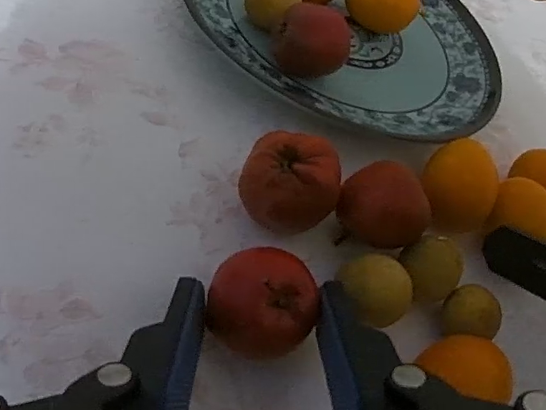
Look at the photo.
Jaw opening for the red apple (centimeters)? Round it. -> ~3 cm.
Checking: how far is the red apple from my camera right now (centimeters)? Round it. -> ~11 cm.
From the blue patterned plate at (x=446, y=91), how far is the red apple at (x=263, y=299) (centimeters)? Round it. -> ~15 cm.
